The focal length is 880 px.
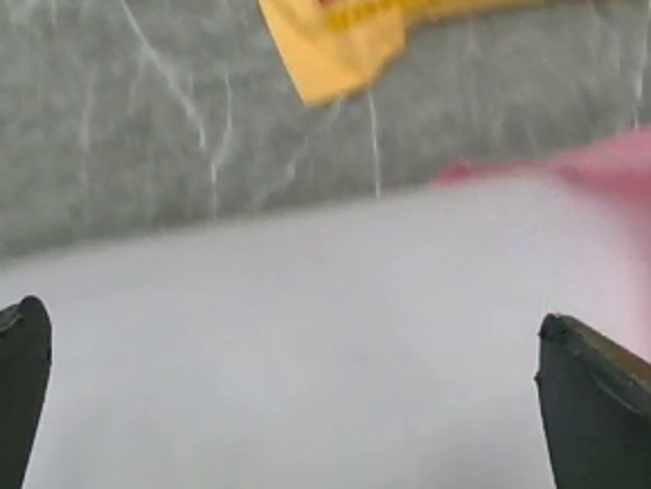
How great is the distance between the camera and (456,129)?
605mm

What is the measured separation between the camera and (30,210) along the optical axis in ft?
1.606

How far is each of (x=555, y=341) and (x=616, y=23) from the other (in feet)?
2.007

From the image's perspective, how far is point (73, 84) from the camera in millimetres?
520

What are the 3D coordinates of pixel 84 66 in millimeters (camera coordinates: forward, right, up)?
(526, -144, 107)

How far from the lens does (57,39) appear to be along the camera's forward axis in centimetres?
52.6

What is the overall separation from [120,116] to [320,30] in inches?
5.60

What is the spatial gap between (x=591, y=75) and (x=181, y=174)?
33.0 centimetres

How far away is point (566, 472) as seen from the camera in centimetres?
13.4

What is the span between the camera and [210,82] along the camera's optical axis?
0.552m

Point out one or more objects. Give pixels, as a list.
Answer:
- white pillow (289, 424)

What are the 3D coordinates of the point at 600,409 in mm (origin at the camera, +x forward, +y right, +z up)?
(117, 37, -22)

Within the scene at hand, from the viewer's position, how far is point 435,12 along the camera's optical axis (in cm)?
60.3

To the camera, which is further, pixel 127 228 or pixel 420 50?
pixel 420 50

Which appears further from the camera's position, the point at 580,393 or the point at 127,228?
the point at 127,228

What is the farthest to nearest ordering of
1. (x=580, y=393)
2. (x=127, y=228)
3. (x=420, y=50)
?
(x=420, y=50)
(x=127, y=228)
(x=580, y=393)

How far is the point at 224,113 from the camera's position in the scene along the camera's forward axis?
21.59 inches

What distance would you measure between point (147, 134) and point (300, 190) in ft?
0.326
